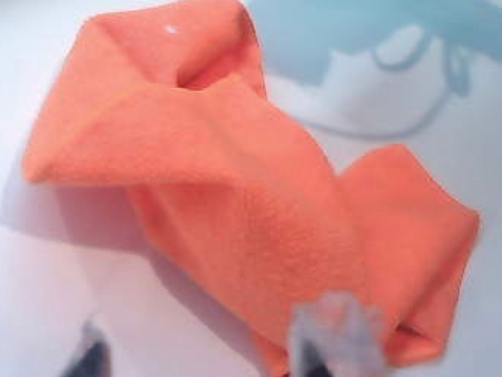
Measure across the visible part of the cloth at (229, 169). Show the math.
Physical size ≈ 21.9 cm
Opposite edges: (75, 42), (443, 347)
Apparent size = √((443 - 75)² + (347 - 42)²) = 478 px
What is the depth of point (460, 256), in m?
0.357
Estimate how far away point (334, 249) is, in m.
0.263
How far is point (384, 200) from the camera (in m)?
0.345
